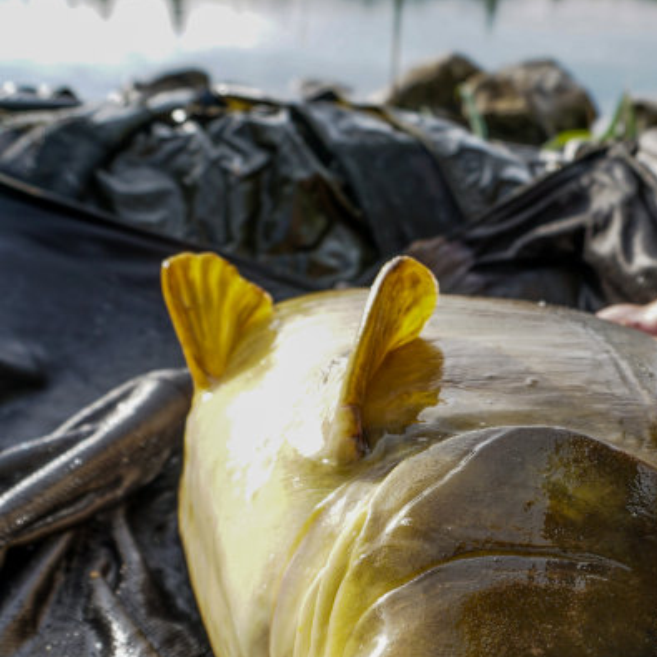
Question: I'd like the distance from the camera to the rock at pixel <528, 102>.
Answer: 3.29 m

